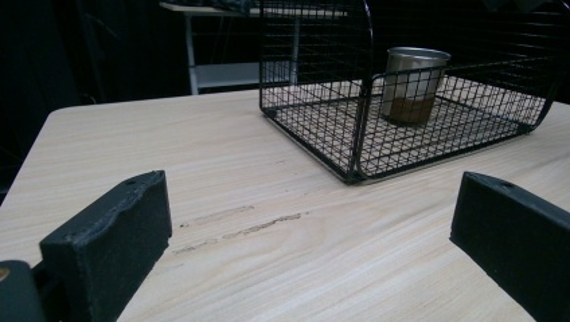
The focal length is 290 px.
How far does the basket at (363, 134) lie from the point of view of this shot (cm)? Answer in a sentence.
It's roughly 23.4 cm from the lens.
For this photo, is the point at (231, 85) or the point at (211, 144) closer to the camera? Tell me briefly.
The point at (211, 144).
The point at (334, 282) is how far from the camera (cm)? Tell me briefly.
Around 17.2 cm.
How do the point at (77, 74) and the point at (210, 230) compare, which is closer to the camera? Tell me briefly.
The point at (210, 230), by the look of it.
